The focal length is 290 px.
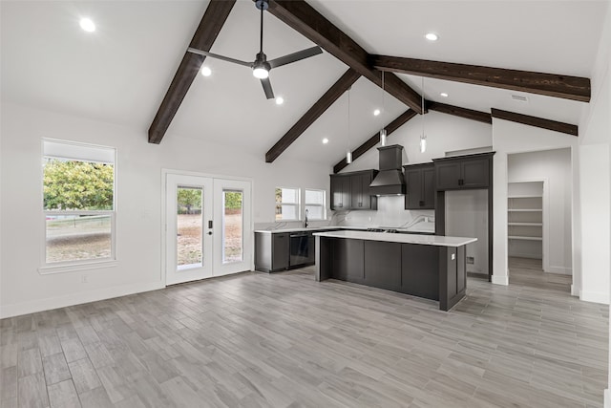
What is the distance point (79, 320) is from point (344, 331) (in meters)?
3.30

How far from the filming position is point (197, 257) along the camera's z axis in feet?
18.7

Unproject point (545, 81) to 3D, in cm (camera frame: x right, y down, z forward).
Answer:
(265, -135, 319)

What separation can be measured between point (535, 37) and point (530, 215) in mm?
6875

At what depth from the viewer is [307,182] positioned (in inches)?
317

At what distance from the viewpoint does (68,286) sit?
4.22 metres

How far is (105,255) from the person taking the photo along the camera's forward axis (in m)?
4.63

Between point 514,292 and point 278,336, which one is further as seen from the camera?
point 514,292

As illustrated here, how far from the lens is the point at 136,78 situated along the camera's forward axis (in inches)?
160

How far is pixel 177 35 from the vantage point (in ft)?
12.0

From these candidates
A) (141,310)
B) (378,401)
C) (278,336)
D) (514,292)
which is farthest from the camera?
(514,292)

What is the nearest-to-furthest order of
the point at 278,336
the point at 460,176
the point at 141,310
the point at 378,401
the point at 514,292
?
1. the point at 378,401
2. the point at 278,336
3. the point at 141,310
4. the point at 514,292
5. the point at 460,176

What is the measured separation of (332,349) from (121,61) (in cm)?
430

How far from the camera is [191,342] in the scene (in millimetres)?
3025

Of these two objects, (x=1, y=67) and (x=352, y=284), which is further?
(x=352, y=284)

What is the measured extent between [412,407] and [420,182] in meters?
5.49

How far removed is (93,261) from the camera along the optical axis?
447 centimetres

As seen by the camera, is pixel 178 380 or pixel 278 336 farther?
pixel 278 336

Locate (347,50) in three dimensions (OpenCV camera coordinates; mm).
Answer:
(566, -2096, 3943)

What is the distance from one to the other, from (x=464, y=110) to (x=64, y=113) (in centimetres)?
724

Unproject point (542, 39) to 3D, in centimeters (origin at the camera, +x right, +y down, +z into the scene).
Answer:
(211, -146, 258)

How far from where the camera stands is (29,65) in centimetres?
346

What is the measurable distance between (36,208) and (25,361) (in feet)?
7.19
